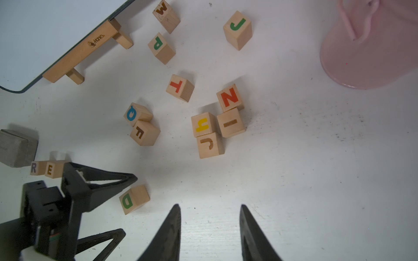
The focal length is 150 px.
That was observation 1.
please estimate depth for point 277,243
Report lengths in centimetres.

19.0

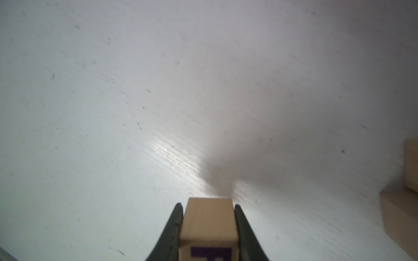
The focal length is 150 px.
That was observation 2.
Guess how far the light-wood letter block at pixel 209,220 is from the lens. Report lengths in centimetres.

7.9

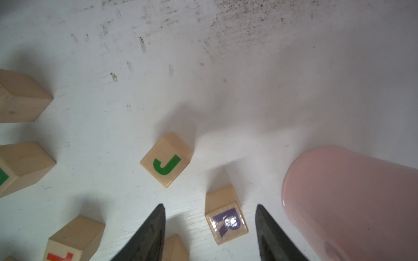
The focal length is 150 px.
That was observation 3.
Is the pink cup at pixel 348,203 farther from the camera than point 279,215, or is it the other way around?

point 279,215

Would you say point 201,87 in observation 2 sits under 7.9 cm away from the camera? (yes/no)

no

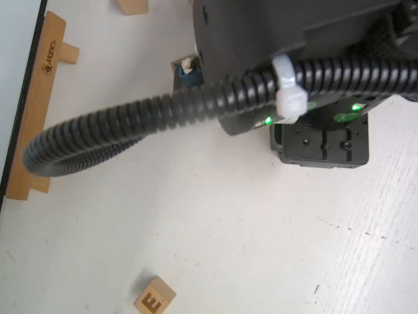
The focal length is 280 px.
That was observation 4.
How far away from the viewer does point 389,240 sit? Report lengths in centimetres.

28.9

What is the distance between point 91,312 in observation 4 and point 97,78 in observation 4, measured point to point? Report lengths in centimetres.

26.9

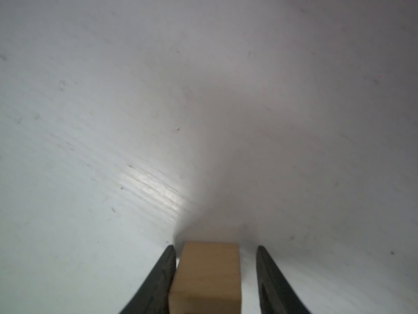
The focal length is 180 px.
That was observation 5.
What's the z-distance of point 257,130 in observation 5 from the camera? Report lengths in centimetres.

8.2

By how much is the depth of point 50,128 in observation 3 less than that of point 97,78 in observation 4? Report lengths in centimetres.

22.4

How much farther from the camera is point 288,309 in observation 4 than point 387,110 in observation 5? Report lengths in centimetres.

21.8

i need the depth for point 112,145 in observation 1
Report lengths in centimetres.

30.0

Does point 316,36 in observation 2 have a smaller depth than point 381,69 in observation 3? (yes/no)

yes

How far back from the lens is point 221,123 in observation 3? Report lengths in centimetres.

14.3

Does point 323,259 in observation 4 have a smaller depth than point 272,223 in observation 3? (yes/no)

no

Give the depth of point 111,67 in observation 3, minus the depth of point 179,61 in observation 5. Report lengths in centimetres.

6.0

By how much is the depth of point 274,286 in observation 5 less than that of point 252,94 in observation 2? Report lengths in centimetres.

3.3

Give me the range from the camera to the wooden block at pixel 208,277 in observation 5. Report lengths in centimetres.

7.8

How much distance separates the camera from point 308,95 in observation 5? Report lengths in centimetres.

7.6

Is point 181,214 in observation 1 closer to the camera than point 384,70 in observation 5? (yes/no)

no

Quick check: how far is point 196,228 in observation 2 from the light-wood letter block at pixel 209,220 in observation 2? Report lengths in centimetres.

0.8

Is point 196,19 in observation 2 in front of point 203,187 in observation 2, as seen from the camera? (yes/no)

yes

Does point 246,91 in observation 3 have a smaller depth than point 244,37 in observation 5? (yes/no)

no

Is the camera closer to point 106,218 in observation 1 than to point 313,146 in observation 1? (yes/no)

no

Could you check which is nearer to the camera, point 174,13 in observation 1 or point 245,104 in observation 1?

point 245,104 in observation 1

